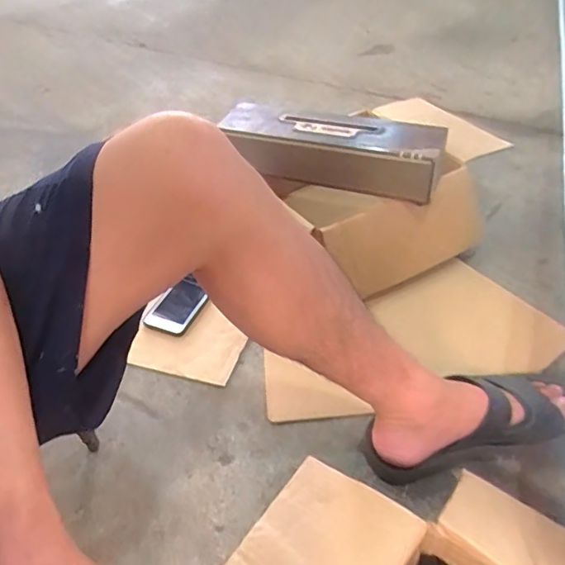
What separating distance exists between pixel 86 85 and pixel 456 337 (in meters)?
1.57

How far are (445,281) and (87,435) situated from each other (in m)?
0.60

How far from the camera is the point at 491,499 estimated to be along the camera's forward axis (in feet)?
1.68

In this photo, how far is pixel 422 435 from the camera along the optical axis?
56.7 centimetres

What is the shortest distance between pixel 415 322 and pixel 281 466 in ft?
1.06

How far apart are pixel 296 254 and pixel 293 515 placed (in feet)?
0.82

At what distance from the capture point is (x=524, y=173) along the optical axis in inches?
43.16

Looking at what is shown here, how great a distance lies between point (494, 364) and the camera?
0.74 m

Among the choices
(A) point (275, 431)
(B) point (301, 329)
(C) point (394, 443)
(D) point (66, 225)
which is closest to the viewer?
(D) point (66, 225)

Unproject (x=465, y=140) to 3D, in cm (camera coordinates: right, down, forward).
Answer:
(37.6, -29.3, 101.2)

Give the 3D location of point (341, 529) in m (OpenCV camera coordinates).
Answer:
(0.054, 0.228, 0.453)

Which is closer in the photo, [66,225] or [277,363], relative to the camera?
[66,225]

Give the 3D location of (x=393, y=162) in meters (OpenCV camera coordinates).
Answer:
(0.176, -0.190, 0.780)

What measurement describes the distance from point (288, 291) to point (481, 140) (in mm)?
724

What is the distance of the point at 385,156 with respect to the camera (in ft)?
2.56

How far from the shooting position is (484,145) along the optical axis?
98.9 centimetres

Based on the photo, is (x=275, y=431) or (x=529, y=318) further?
(x=529, y=318)

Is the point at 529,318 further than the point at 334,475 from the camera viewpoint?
Yes

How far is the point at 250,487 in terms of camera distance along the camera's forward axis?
624mm

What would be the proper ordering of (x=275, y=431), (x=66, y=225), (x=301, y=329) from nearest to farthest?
1. (x=66, y=225)
2. (x=301, y=329)
3. (x=275, y=431)

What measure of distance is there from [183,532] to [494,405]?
403 millimetres

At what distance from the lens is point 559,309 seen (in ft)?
2.68

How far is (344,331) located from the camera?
0.49 m
